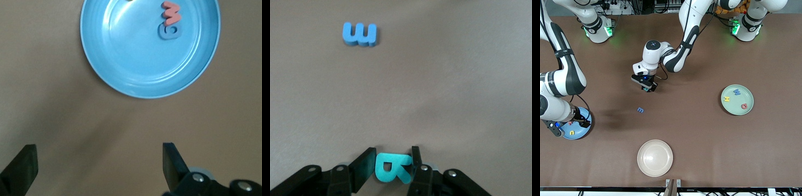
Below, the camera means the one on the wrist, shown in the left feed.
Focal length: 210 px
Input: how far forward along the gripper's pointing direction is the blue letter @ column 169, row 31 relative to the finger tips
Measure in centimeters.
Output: about 16 centimeters
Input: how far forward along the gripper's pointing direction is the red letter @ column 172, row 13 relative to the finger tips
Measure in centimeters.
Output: about 15 centimeters
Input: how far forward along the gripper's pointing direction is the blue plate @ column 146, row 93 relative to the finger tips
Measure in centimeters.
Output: about 14 centimeters
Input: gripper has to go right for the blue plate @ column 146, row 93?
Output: yes
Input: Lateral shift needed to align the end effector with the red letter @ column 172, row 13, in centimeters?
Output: 9 centimeters to the right
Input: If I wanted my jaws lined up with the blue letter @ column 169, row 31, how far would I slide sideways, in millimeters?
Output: 94 millimeters to the right
